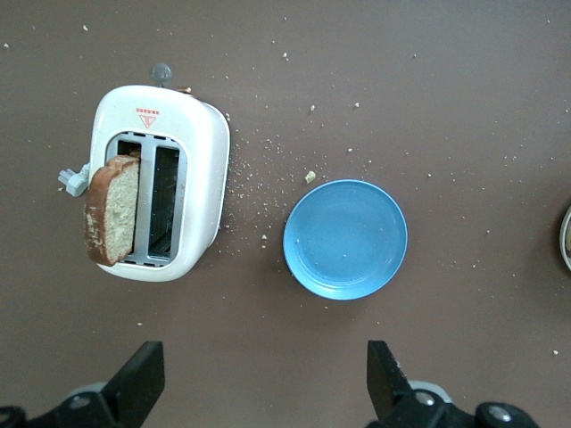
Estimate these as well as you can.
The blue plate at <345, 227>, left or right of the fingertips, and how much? Right by 10.2 cm
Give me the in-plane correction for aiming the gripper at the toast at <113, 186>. Left by 15.5 cm; up by 7.7 cm
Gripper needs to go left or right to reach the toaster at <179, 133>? Left
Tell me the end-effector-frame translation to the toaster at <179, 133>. Left by 10.6 cm; up by 13.4 cm; forward by 21.7 cm
